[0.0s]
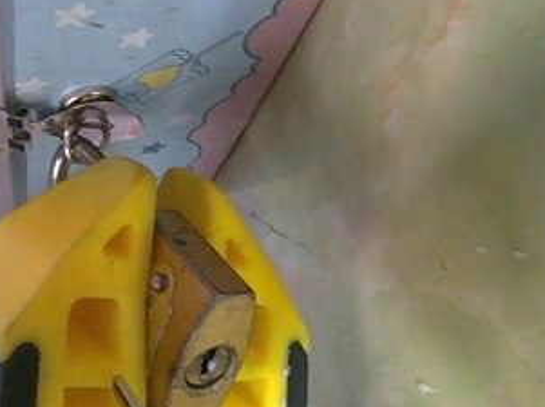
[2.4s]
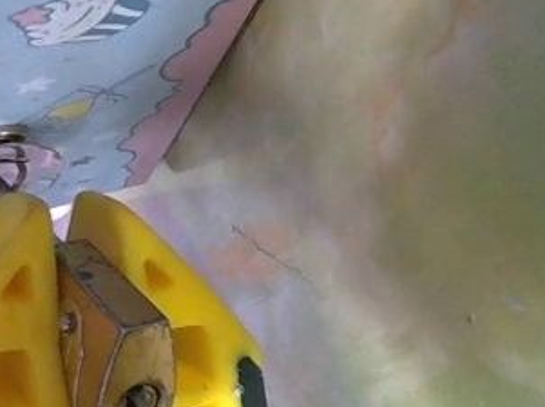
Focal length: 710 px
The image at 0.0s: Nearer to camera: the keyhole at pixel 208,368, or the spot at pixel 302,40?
the keyhole at pixel 208,368
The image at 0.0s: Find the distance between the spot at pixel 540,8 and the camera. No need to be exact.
roughly 4 inches
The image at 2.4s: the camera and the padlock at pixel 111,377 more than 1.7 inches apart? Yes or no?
yes
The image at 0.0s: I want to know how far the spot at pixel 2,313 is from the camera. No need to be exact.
roughly 4 inches
